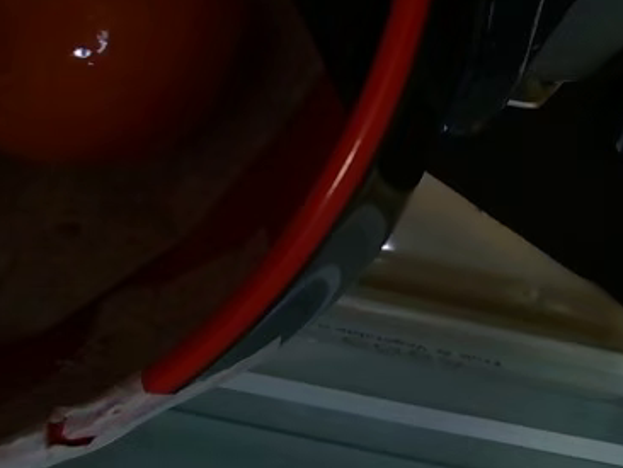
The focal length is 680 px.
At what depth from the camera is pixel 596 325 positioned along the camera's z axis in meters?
0.67

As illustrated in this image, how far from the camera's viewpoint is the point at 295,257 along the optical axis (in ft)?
0.20

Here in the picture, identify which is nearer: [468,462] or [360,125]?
[360,125]

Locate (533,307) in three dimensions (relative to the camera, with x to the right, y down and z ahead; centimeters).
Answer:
(22.3, 7.4, 66.7)

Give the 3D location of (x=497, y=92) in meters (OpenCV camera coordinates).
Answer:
(0.020, -0.015, 0.071)

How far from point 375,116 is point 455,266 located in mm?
627

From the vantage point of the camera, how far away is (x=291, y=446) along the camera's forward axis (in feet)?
1.30

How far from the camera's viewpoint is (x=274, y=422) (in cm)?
39.2

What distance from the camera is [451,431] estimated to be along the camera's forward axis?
37.6cm

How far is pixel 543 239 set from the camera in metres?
0.66

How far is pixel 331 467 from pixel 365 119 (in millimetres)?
370

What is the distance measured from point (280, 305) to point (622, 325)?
0.69m

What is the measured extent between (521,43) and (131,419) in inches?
2.30

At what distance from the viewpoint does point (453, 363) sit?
1.791 feet

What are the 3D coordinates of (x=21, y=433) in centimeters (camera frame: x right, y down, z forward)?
(-3.3, 2.3, 8.0)

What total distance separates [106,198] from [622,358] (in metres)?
0.56

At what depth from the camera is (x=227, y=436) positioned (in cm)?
39.7

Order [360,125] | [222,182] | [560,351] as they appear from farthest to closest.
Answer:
[560,351], [222,182], [360,125]

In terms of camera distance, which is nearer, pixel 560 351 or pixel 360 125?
pixel 360 125

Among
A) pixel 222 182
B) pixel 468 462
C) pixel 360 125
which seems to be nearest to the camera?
pixel 360 125

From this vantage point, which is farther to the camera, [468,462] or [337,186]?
[468,462]

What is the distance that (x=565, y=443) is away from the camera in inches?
14.71

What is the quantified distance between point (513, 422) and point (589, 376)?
23.1 cm
